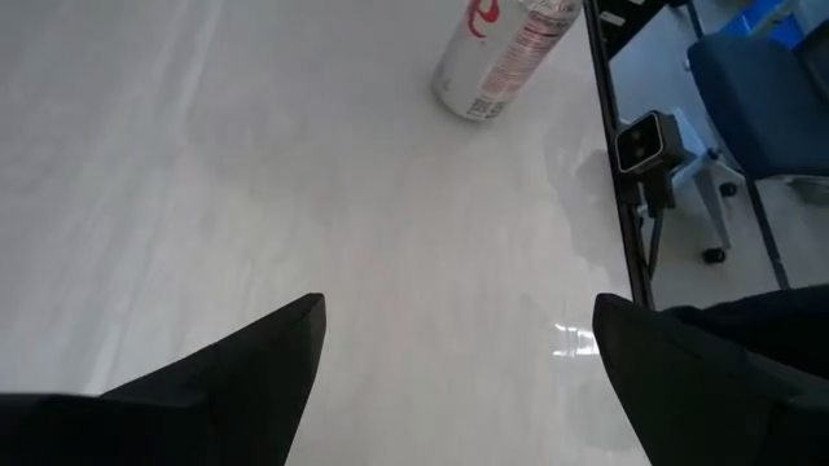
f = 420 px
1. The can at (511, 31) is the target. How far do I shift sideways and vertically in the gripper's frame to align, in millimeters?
48 mm right, then 87 mm up
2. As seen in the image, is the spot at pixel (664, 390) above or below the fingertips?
below
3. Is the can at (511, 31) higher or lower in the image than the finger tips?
higher
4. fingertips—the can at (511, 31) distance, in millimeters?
218 mm
